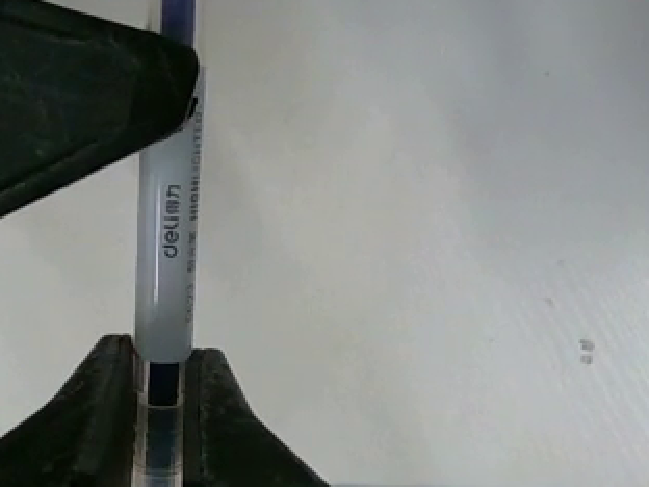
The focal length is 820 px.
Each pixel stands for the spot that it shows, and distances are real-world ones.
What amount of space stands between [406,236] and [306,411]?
0.091 m

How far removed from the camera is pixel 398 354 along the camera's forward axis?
12.85 inches

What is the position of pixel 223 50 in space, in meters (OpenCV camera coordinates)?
(-0.041, -0.077, 0.329)

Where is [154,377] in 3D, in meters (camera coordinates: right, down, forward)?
(-0.027, 0.022, 0.129)

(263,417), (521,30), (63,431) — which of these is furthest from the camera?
(263,417)

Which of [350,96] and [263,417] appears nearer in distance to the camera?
[350,96]

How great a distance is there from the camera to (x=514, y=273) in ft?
0.983

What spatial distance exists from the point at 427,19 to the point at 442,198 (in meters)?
0.063

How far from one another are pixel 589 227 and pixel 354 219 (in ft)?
0.273

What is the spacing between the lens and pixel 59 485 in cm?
7.7

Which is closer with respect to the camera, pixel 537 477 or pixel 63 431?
pixel 63 431

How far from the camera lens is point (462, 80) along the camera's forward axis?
0.292 m

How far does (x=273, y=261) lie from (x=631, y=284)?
5.25 inches

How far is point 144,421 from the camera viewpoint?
0.115 meters

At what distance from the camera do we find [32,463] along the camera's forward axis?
0.276 feet

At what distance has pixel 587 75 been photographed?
0.275 meters

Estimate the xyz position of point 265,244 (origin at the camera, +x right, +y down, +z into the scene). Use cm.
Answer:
(-2.5, 0.1, 34.1)

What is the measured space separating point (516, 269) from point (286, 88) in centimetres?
10.9

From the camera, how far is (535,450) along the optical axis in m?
0.311

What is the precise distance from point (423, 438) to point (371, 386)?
28mm

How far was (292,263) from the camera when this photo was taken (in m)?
0.337

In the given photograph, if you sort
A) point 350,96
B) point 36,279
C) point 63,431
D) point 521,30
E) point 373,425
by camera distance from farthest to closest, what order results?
point 36,279
point 373,425
point 350,96
point 521,30
point 63,431
